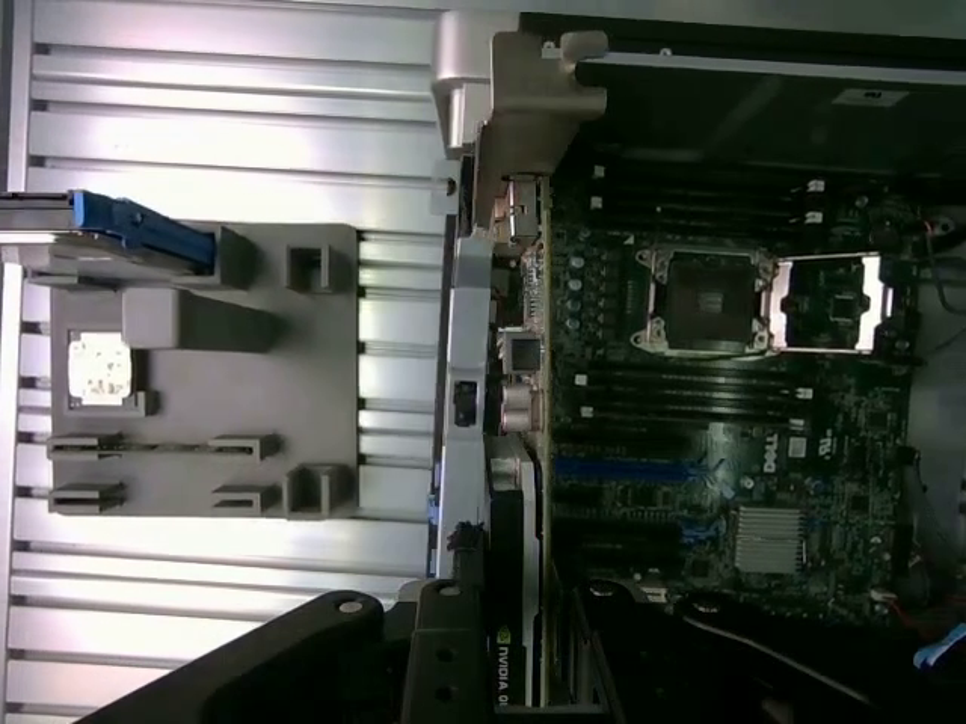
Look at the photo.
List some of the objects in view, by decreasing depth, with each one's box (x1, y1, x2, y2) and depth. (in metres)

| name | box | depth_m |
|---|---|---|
| green computer motherboard | [545, 152, 921, 623] | 0.401 |
| silver heat sink | [735, 505, 803, 575] | 0.400 |

